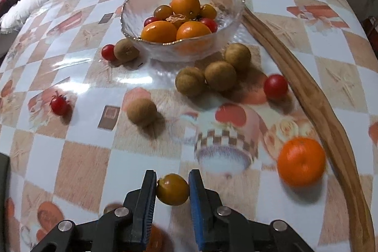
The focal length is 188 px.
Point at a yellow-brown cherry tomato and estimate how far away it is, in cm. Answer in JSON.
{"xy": [173, 190], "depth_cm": 11.2}
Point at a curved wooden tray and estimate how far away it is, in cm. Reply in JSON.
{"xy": [325, 116], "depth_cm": 12.0}
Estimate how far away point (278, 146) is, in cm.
13.5
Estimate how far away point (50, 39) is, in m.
0.274
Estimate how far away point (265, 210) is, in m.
0.123
